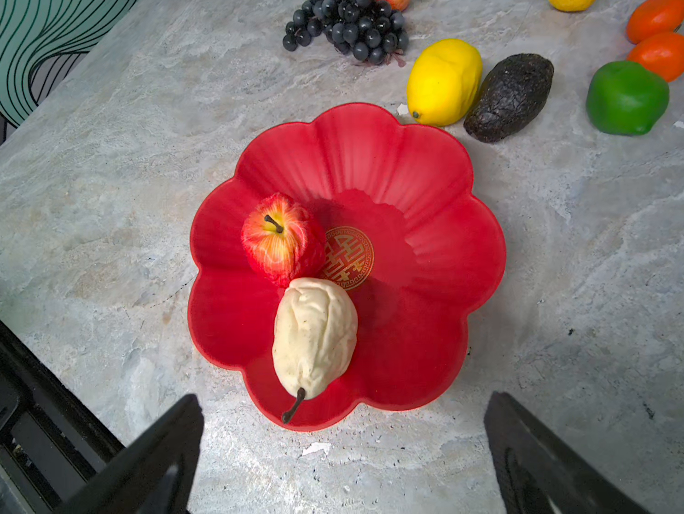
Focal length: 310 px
Of the red scalloped fruit bowl at pixel x=414, y=190 and the red apple at pixel x=280, y=239, which object has the smaller physical size? the red apple
Imagine someone sliding the red apple at pixel x=280, y=239 over to the red scalloped fruit bowl at pixel x=414, y=190. Right or left, in the image? right
Can you tell me if the beige pear at pixel x=315, y=334 is too wide for a gripper that opens to 3.1 centimetres? (Y/N) Y
To head to the beige pear at pixel x=315, y=334, should the red scalloped fruit bowl at pixel x=414, y=190 move down or up in the image? down
Measured from the camera, is the red scalloped fruit bowl at pixel x=414, y=190 closer or farther than the beige pear at pixel x=315, y=334? farther
